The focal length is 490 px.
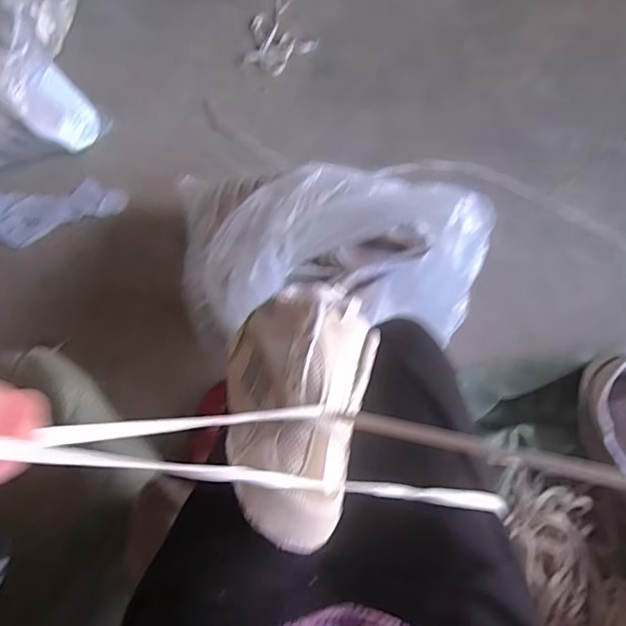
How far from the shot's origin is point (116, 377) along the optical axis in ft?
2.842

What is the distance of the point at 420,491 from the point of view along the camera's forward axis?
12.21 inches

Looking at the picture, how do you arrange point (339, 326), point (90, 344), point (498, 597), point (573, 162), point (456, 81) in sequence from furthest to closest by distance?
point (456, 81) → point (573, 162) → point (90, 344) → point (339, 326) → point (498, 597)

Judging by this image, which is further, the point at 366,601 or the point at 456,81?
the point at 456,81

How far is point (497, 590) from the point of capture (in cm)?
34.5

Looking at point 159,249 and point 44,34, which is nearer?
point 159,249

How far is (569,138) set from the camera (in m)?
1.097

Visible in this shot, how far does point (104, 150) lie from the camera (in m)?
1.058

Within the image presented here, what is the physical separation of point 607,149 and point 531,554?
0.866 m

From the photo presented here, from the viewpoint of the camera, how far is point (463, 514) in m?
0.364

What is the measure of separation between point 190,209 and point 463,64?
79.3 centimetres

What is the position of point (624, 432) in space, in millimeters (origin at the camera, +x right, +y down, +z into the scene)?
(485, 186, 769)

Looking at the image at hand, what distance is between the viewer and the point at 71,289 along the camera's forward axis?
3.049ft

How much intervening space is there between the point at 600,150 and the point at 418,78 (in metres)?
0.445

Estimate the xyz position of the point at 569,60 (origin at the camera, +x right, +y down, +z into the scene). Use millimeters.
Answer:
(632, -623, 1205)

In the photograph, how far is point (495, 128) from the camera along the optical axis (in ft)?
3.654

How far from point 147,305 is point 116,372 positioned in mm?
139

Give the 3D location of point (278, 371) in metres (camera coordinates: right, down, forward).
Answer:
(-0.028, 0.048, 0.408)

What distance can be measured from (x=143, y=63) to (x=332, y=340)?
107.4 centimetres

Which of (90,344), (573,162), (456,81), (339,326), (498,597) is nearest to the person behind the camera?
(498,597)

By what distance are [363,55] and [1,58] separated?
2.538 feet

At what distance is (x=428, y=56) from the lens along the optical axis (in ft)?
3.975

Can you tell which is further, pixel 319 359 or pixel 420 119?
pixel 420 119
